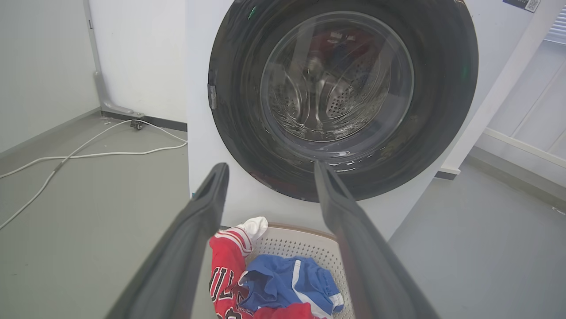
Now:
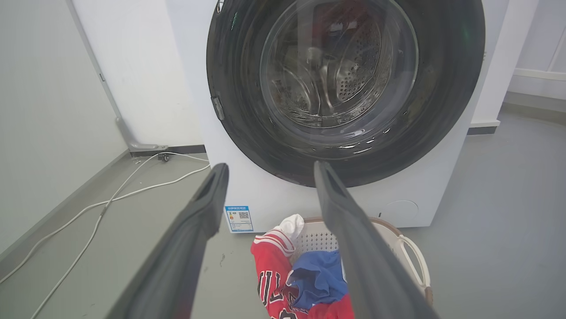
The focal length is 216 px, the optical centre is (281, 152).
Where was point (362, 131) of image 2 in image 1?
[346, 153]
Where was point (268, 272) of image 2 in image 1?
[223, 268]
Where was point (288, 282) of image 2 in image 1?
[240, 282]
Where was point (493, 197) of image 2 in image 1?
[440, 237]
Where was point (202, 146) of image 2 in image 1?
[184, 124]
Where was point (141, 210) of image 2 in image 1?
[99, 175]
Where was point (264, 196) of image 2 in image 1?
[234, 192]
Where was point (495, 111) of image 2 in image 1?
[459, 161]
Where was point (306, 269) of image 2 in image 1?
[259, 272]
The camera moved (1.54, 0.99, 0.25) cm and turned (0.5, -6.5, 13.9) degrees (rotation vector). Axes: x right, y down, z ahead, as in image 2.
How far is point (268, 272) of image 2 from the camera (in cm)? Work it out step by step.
Match in image 1: (223, 268)
Lens distortion: small
Corrected for the turn = (223, 268) rotated by (-0.5, 6.5, -13.9) degrees = (277, 276)
Shift in x = 277 − 268 = 9 px, too small to triangulate
Estimated depth ≈ 41.9 cm
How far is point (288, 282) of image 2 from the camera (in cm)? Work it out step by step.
Match in image 1: (240, 282)
Lens distortion: small
Corrected for the turn = (240, 282) rotated by (-0.5, 6.5, -13.9) degrees = (297, 287)
Shift in x = 297 − 288 = 9 px, too small to triangulate
Estimated depth ≈ 42.0 cm
